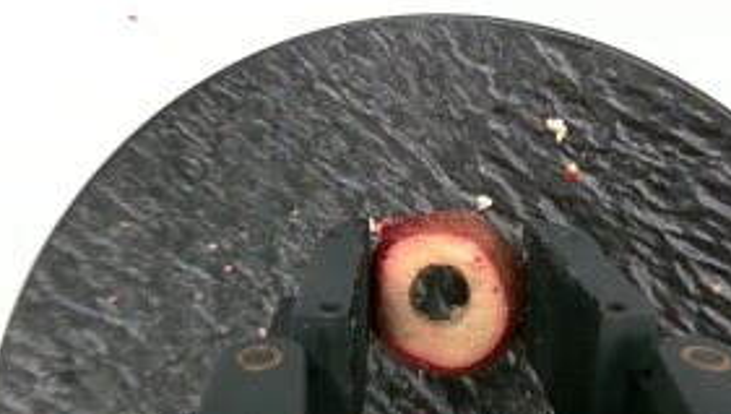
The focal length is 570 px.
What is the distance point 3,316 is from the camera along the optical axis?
17.3 cm

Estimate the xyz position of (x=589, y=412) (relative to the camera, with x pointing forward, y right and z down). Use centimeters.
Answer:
(7.0, 2.9, 2.6)

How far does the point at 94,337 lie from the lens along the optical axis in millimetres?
145

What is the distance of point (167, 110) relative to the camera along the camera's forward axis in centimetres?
14.5

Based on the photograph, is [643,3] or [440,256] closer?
[440,256]

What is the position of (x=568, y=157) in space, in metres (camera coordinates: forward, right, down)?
(0.126, 0.046, -0.011)

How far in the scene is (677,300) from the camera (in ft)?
0.386

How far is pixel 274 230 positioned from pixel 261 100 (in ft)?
0.107

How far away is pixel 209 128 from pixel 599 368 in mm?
110

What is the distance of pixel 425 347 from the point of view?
0.086 meters

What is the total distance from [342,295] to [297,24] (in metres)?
0.115

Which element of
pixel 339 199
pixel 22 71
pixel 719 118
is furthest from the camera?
pixel 22 71

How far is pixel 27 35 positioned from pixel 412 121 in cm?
13.6

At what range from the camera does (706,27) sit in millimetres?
140

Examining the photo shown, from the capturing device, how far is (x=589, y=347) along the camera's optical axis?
7.0cm

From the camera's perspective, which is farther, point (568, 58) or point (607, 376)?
point (568, 58)

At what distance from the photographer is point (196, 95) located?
0.144m

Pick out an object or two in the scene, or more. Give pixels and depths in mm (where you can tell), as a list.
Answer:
- cored red fruit slice [446, 295]
- plate [693, 212]: 117 mm
